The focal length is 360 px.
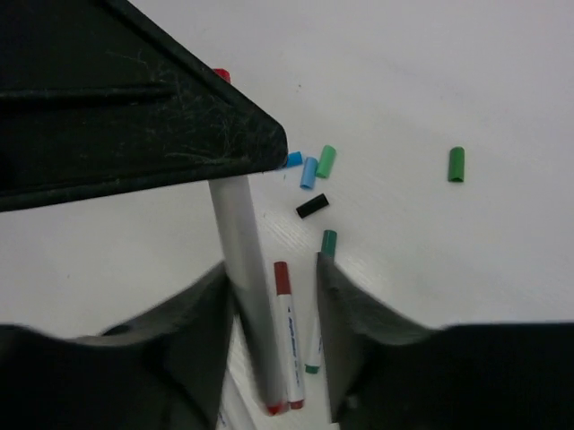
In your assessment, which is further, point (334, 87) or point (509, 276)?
point (334, 87)

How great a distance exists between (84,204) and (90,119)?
0.377 metres

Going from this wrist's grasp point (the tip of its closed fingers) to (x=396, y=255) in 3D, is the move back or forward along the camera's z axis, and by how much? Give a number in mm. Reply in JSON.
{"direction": "forward", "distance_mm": 154}

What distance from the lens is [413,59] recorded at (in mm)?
357

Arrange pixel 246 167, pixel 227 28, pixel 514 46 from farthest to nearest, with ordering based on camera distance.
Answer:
pixel 227 28 > pixel 514 46 > pixel 246 167

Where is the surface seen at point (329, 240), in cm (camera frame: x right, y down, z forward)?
(3.6, 2.0, 31.6)

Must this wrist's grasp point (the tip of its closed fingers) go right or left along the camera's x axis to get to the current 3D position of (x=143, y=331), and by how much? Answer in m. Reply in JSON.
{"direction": "left", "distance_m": 0.024}

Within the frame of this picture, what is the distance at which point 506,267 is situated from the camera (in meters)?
0.278

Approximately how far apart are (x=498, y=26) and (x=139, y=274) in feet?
1.429

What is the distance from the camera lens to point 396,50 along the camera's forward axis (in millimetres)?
365

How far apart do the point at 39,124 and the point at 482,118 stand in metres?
0.341

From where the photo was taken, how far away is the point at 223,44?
16.96 inches

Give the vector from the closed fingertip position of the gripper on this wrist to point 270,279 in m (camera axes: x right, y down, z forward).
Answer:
(-0.012, 0.037, 0.177)

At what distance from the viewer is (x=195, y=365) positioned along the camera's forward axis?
78 mm

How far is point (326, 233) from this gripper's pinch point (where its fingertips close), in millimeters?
175

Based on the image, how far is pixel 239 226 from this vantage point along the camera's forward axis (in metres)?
0.114

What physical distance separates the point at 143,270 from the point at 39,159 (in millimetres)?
303

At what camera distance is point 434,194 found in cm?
31.0

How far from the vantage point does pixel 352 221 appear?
322mm

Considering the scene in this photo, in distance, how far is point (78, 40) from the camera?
83mm

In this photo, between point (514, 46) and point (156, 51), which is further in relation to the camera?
point (514, 46)

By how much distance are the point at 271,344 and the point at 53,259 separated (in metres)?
0.376

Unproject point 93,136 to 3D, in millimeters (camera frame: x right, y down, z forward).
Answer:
(-48, -20, 86)

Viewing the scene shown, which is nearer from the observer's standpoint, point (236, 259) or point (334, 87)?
point (236, 259)

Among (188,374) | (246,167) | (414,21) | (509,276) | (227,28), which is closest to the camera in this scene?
(188,374)

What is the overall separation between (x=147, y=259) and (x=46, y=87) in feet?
1.006

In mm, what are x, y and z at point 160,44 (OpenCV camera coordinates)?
(-32, -43, 88)
